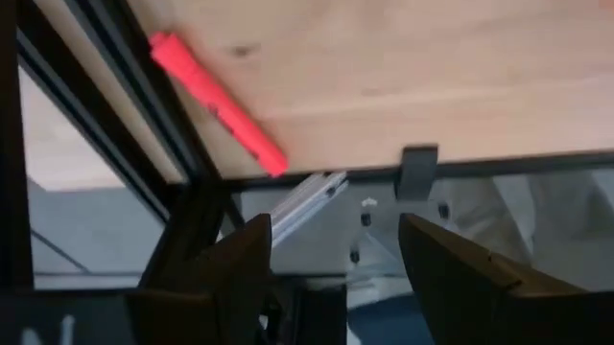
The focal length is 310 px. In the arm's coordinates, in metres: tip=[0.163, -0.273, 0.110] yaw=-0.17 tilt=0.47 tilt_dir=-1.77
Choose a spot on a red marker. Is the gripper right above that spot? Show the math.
Red marker: pixel (171, 56)
Going straight down, the gripper lands at: (329, 64)
Gap right in the picture ≈ -0.093 m
Gap up in the picture ≈ 0.009 m
Picture right, in the arm's axes = (cos(yaw), sin(yaw)) = (cos(-0.17), sin(-0.17)) = (0.986, -0.169)
Picture up, in the arm's axes = (-sin(yaw), cos(yaw)) = (0.169, 0.986)
Move = gap right × picture right + gap up × picture up = -0.093 × (0.986, -0.169) + 0.009 × (0.169, 0.986) = (-0.090, 0.025) m
Goal = tip + move = (0.163, -0.273) + (-0.090, 0.025) = (0.073, -0.248) m
Length of the move = √((-0.090)² + 0.025²) = 0.093 m
Lined up (within 0.02 m)? 0.093 ≥ 0.02, so no
